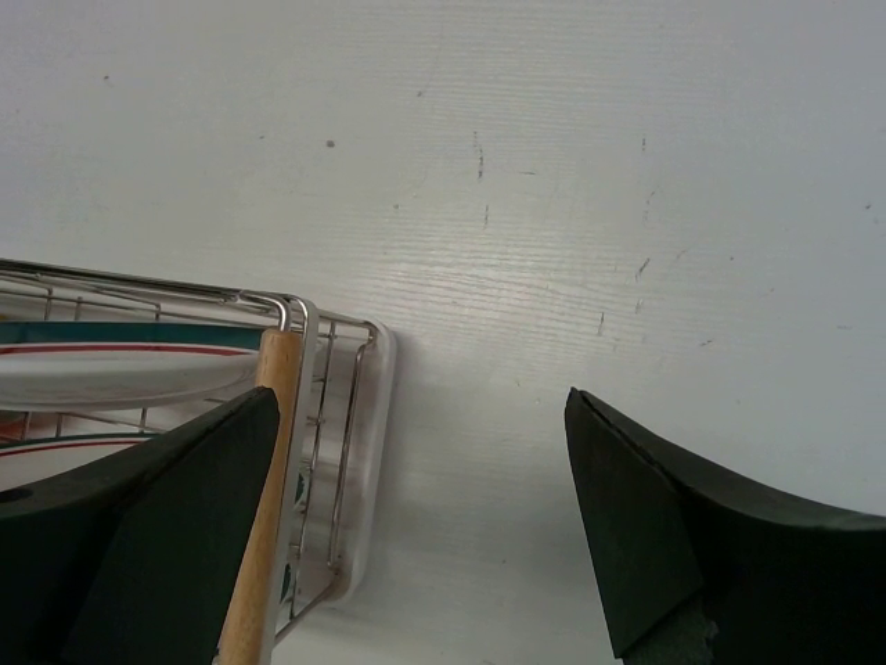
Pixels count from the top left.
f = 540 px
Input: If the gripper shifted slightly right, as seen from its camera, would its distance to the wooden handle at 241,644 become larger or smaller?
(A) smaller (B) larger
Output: B
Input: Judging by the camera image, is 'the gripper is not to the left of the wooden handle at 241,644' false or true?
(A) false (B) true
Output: B
